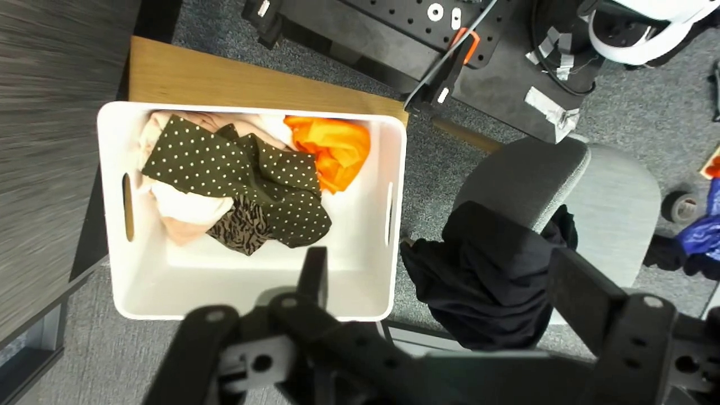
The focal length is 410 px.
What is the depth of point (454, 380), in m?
0.079
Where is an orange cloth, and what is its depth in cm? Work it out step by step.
Location: (334, 149)
Opposite edges: (322, 189), (328, 118)
Size in the image = sqrt((328 - 322)**2 + (189 - 118)**2) = 71 px
Real size ~ 11.5 cm
Distance from the camera = focal length * real size / size in the image = 410 * 11.5 / 71 = 66.4 cm
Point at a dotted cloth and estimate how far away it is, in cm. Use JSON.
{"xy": [214, 162], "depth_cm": 56.3}
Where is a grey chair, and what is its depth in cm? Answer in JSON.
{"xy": [518, 175], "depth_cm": 75.8}
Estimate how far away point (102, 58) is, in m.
0.918
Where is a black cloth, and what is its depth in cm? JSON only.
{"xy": [484, 275], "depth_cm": 60.9}
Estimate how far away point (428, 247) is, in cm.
71.9
